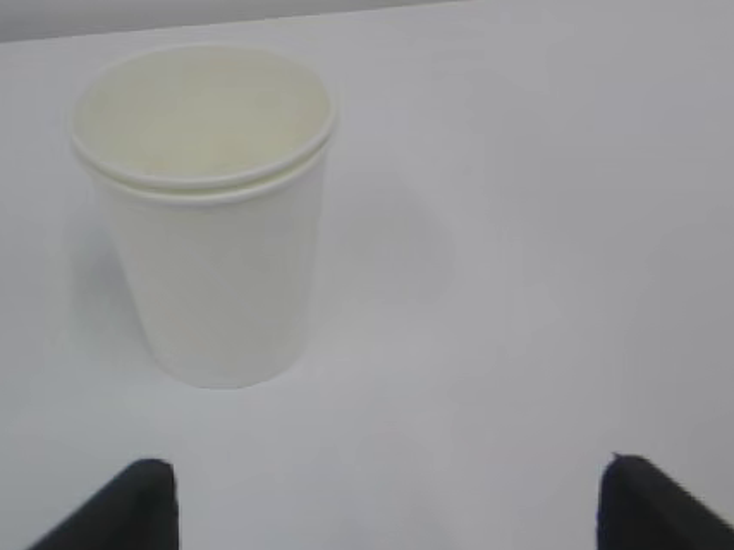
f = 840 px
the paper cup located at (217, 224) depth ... 21 cm
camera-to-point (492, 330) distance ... 28 cm
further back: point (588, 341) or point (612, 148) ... point (612, 148)
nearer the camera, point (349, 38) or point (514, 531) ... point (514, 531)
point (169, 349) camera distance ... 25 cm
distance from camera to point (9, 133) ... 36 cm
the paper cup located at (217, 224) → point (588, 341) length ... 13 cm
